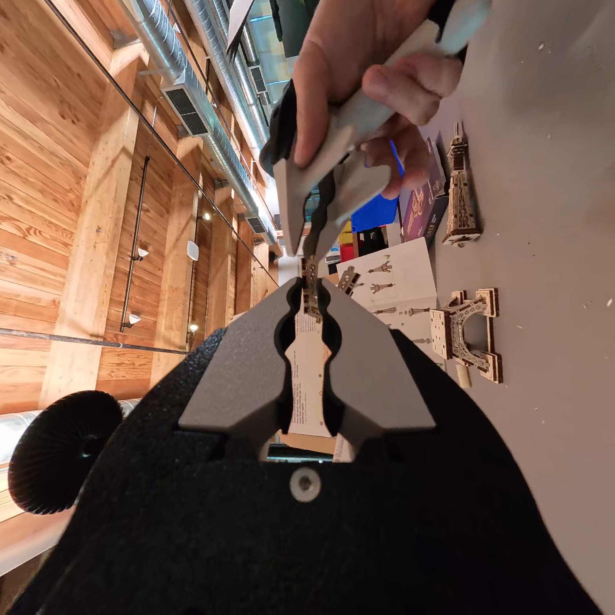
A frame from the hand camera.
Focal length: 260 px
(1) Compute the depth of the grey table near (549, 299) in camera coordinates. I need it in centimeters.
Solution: It's 16.6 centimeters away.
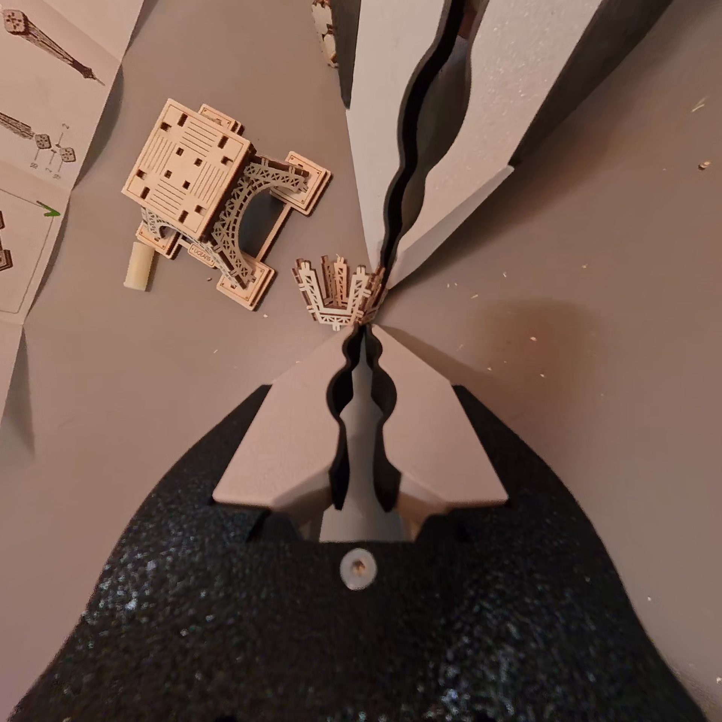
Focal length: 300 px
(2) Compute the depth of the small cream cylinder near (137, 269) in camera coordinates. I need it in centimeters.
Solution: It's 16.8 centimeters away.
